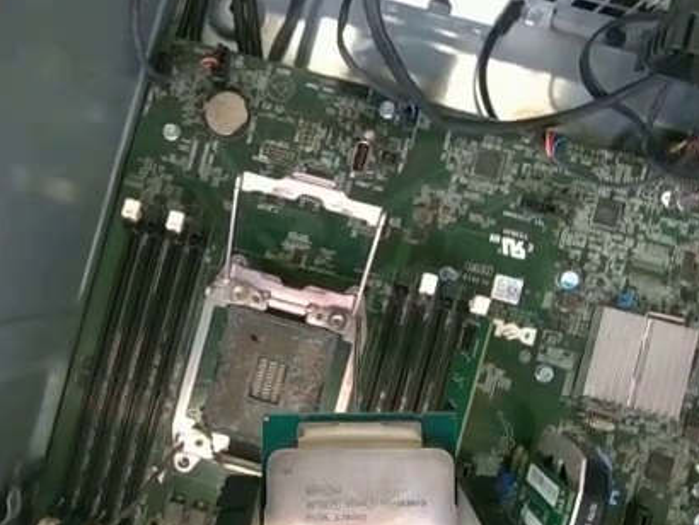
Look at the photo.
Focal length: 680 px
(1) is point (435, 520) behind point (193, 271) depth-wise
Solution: No.
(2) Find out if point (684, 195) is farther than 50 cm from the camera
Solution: No.
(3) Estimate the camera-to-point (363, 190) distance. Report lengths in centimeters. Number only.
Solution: 31.3
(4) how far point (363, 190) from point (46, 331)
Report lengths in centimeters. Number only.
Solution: 15.1
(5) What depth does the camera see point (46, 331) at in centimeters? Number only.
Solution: 27.9
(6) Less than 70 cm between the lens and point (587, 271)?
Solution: Yes.
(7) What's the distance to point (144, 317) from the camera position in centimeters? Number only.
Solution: 31.0
